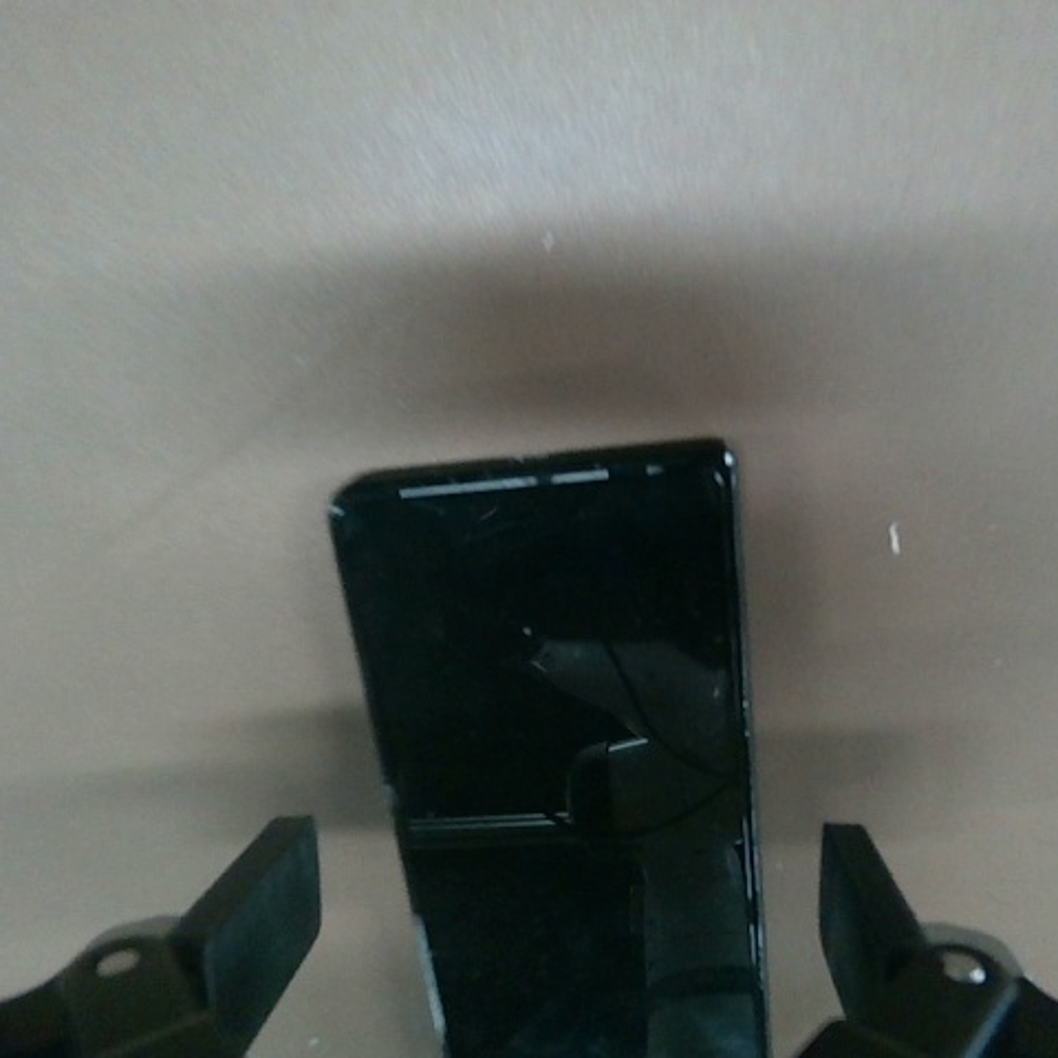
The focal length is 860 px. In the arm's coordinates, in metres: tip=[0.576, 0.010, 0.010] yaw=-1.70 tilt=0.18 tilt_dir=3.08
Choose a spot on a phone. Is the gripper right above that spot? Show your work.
Phone: pixel (552, 750)
Spot straight below the gripper: (578, 834)
Gap right in the picture ≈ -0.003 m
Gap up in the picture ≈ 0.019 m
Picture right, in the arm's axes = (cos(yaw), sin(yaw)) = (cos(-1.70), sin(-1.70)) = (-0.129, -0.992)
Picture up, in the arm's axes = (-sin(yaw), cos(yaw)) = (0.992, -0.129)
Move = gap right * picture right + gap up * picture up = -0.003 * (-0.129, -0.992) + 0.019 * (0.992, -0.129) = (0.019, 0.001) m
Target = tip + move = (0.576, 0.010) + (0.019, 0.001) = (0.595, 0.011) m
Distance to move = sqrt(0.019^2 + 0.001^2) = 0.019 m
Lined up (within 0.02 m)? 0.019 < 0.02, so yes
